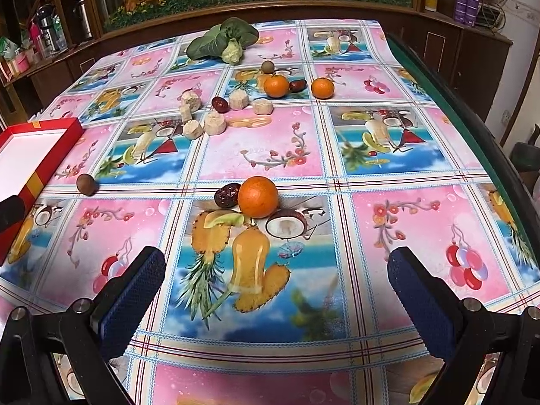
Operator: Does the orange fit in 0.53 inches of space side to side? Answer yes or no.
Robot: no
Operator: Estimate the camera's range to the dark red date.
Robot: 8.8 inches
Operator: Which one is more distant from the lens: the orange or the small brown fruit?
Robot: the small brown fruit
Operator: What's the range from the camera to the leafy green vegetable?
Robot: 17.6 inches
